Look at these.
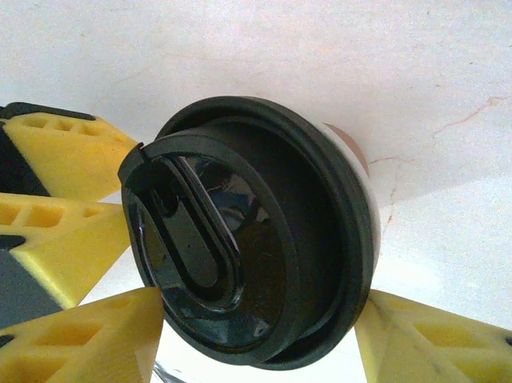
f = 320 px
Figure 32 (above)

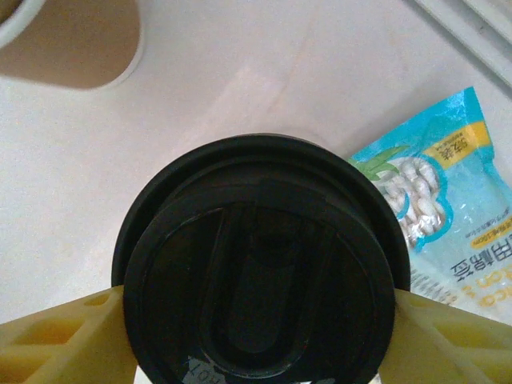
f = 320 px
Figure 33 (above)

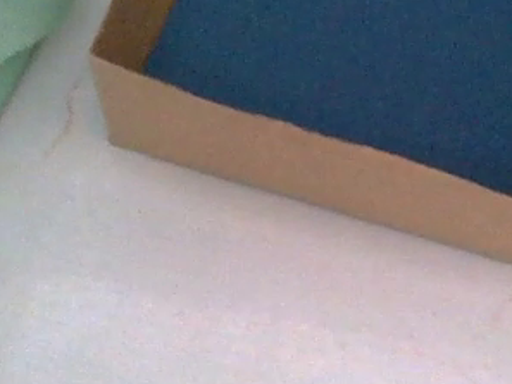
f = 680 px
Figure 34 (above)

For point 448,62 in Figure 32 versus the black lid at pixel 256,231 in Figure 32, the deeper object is point 448,62 in Figure 32.
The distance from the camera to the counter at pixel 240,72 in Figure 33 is 17.3 centimeters.
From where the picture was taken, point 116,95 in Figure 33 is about 17.7 centimeters away.
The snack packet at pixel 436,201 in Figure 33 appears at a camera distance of 16.1 centimeters.
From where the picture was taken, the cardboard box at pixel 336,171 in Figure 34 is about 23.1 centimeters away.
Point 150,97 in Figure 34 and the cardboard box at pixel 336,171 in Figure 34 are 6.5 centimeters apart.
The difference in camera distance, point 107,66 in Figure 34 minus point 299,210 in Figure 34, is -4.5 centimeters.
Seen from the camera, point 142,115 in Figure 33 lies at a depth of 17.8 centimeters.
